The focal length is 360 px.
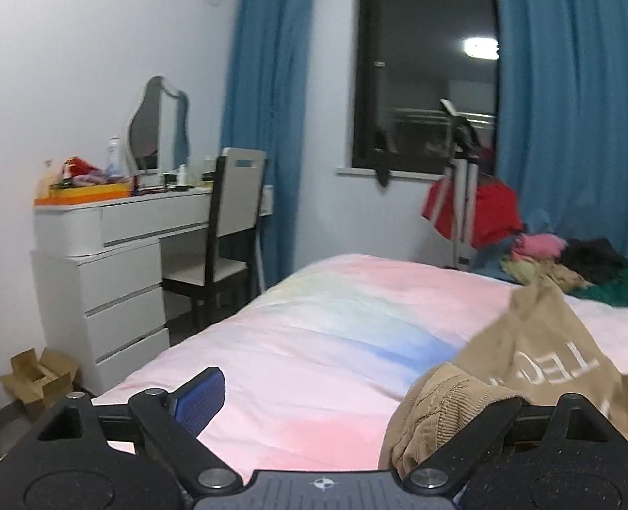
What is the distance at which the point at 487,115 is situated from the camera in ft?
5.435

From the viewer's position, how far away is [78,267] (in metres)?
0.889

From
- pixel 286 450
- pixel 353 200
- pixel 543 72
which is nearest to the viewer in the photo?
pixel 286 450

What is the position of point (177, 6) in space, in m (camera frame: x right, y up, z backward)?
(-0.705, 1.298, -1.429)

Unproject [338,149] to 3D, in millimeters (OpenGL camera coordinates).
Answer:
(130, 583, -1918)

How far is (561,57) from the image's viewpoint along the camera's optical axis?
1.235 metres

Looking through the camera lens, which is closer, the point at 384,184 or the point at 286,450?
the point at 286,450

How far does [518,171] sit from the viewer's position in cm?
146.8

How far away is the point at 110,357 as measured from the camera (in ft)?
3.341

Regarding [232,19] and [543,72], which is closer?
[543,72]

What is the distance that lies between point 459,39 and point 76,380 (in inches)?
95.10

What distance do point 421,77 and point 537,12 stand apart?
781mm

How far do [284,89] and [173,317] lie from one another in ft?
4.512

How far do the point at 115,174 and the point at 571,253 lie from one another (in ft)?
5.899

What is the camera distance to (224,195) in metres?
1.322

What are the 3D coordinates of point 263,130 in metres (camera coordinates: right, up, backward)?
(-0.286, 0.703, -1.927)

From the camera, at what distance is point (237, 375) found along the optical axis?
34.9 centimetres

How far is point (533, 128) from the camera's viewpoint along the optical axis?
54.16 inches

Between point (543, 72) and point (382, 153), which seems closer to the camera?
point (543, 72)

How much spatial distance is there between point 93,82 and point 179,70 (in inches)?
21.46

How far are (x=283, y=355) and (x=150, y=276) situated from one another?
3.072ft

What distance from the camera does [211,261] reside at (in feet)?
4.462

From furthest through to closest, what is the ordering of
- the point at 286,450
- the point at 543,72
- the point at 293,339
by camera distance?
the point at 543,72
the point at 293,339
the point at 286,450
